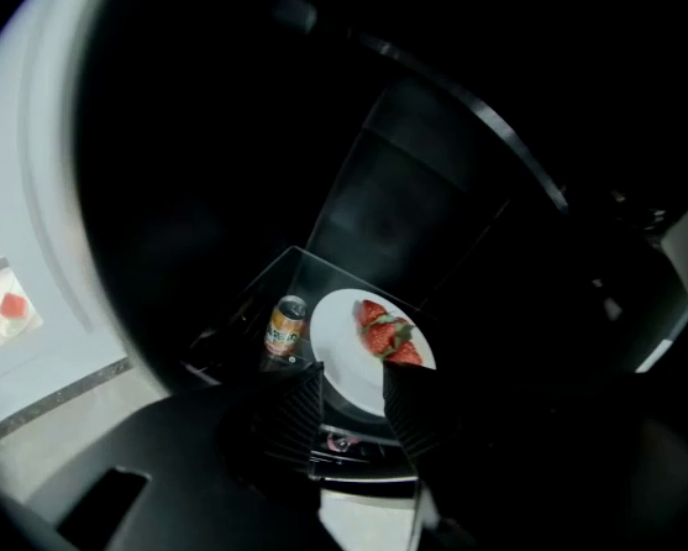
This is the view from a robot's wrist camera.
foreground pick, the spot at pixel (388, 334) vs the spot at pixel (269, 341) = spot at pixel (388, 334)
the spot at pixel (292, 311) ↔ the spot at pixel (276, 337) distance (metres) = 0.061
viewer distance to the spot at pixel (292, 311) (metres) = 0.317
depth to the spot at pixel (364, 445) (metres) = 0.306
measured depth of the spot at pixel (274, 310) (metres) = 0.309
